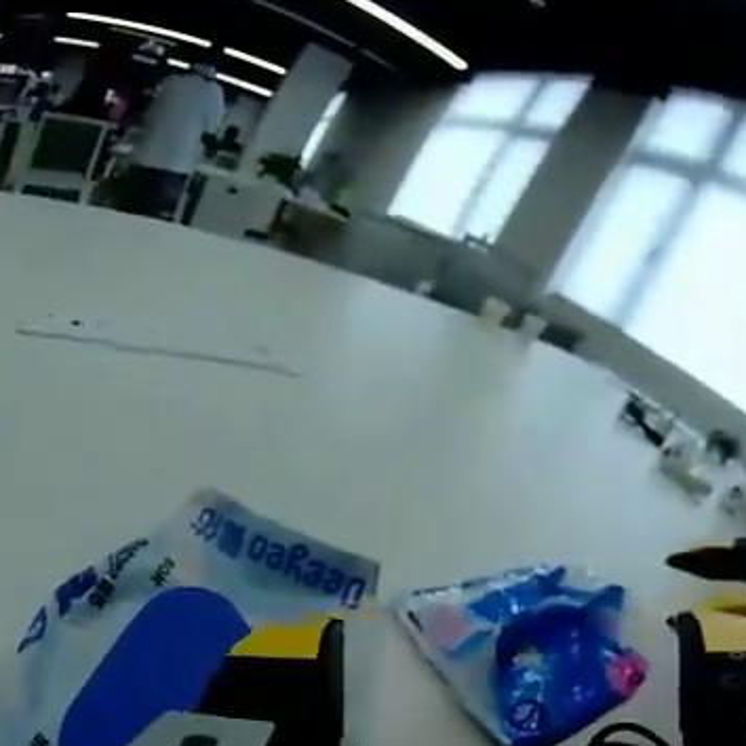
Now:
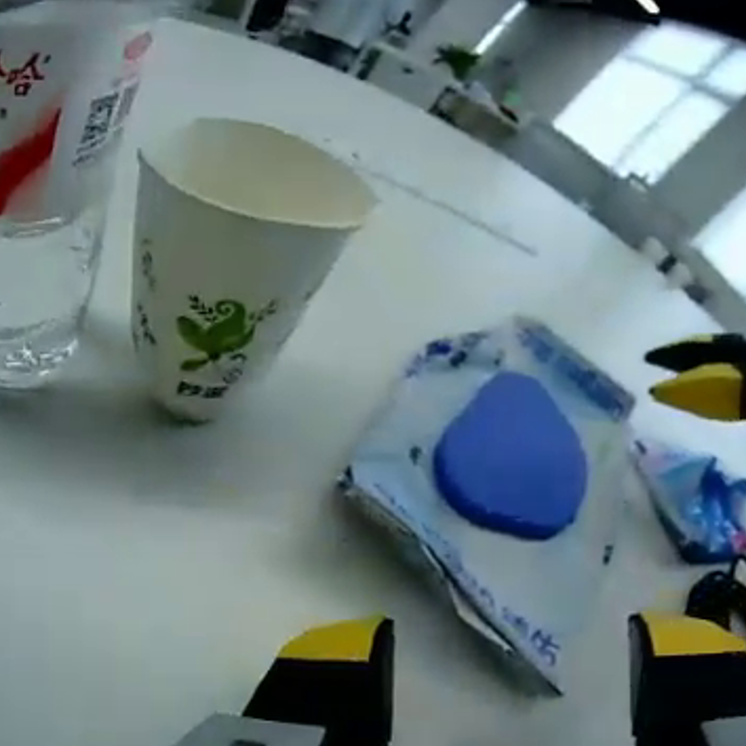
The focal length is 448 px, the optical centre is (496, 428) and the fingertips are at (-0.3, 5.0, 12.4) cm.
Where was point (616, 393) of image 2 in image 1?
[345, 564]
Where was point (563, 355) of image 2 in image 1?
[259, 534]
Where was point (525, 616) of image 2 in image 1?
out of view
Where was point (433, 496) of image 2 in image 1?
out of view
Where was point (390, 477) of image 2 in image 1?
out of view
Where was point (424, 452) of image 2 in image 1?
[50, 740]
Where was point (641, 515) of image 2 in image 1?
[432, 722]
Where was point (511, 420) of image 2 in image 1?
[160, 659]
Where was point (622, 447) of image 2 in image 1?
[380, 635]
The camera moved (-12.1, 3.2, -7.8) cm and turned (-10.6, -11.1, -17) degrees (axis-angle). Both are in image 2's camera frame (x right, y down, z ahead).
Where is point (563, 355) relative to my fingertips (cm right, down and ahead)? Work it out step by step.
Match in image 1: (259, 534)
Lens distortion: too large to triangulate
Depth: about 28.5 cm
Right of the camera: about 4.4 cm
Down from the camera: about -4.8 cm
Offset = (right, down, depth) - fingertips = (4.4, -4.8, 28.5) - (-0.3, 5.0, 12.4) = (4.7, -9.8, 16.1) cm
Between the fingers? no
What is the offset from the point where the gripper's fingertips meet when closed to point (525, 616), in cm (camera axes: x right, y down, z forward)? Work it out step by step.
Match in image 1: out of view, so can't triangulate
Depth: about 15.4 cm
Right of the camera: about 1.1 cm
Down from the camera: about 6.9 cm
Offset = (right, down, depth) - fingertips = (1.1, 6.9, 15.4) - (-0.3, 5.0, 12.4) = (1.4, 1.9, 3.0) cm
Between the fingers? no
